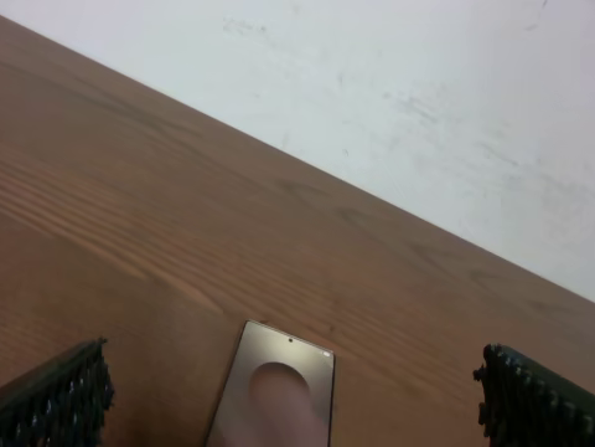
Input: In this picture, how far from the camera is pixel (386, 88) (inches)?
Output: It's 21.7 inches away.
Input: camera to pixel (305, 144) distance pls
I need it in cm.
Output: I'd estimate 60.6 centimetres.
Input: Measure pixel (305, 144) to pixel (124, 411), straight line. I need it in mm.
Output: ~452 millimetres
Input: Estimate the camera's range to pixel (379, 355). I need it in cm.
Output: Roughly 35.3 centimetres from the viewpoint.
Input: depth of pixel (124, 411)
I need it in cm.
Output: It's 23.1 centimetres away.
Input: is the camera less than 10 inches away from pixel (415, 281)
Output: no
